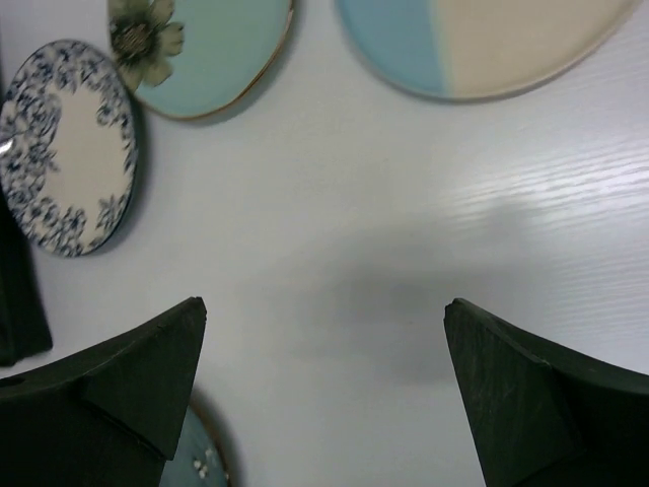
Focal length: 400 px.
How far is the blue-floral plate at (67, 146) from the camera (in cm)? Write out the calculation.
True size ≈ 21.7 cm
Opposite edges: (68, 40), (68, 257)
Size in pixels = 257 − 40 = 217 px
Distance = focal length × true size / size in pixels = 400 × 21.7 / 217 = 40.0 cm
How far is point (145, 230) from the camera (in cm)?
39.7
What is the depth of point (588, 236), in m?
0.248
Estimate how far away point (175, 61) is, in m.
0.358
